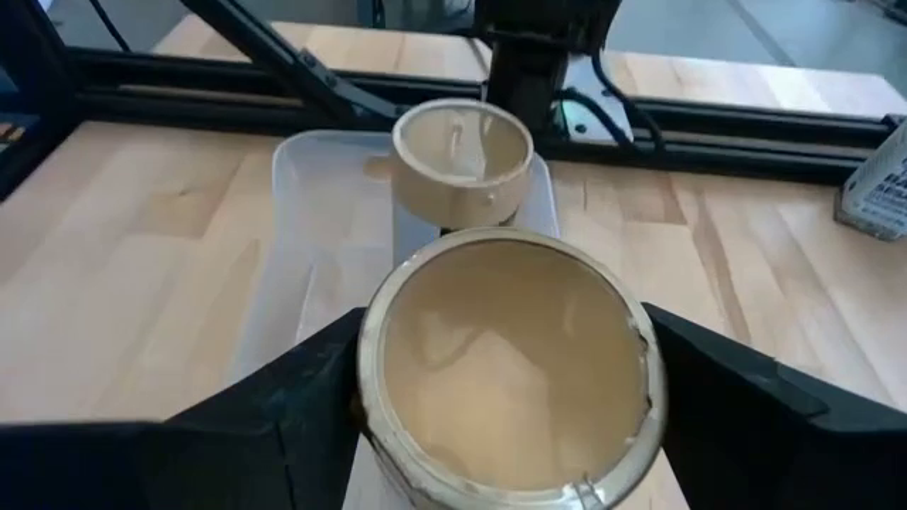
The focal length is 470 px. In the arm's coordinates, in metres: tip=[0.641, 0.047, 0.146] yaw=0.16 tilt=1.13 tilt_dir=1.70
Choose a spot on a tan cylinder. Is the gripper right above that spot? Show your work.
Tan cylinder: pixel (503, 363)
Spot straight below the gripper: (498, 334)
Offset right in the picture ≈ -0.001 m
Offset up in the picture ≈ -0.015 m
Picture right, in the arm's axes = (cos(yaw), sin(yaw)) = (cos(0.16), sin(0.16)) = (0.987, 0.159)
Picture up, in the arm's axes = (-sin(yaw), cos(yaw)) = (-0.159, 0.987)
Move = offset right × picture right + offset up × picture up = -0.001 × (0.987, 0.159) + (-0.015) × (-0.159, 0.987) = (0.001, -0.015) m
Goal = tip + move = (0.641, 0.047) + (0.001, -0.015) = (0.642, 0.032) m
Distance to move = √(0.001² + (-0.015)²) = 0.015 m
Lined up (within 0.02 m)? 0.015 < 0.02, so yes
